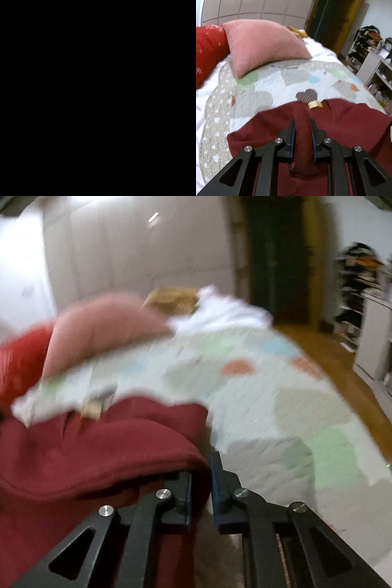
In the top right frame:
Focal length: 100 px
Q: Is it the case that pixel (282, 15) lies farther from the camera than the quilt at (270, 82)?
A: Yes.
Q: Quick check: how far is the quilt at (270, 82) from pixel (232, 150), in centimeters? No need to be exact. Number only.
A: 24
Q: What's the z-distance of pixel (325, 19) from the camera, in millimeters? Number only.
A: 2234
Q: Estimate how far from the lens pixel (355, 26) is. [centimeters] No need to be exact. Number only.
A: 165
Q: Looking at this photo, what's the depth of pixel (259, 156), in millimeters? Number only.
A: 65
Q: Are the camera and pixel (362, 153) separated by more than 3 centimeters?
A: Yes.
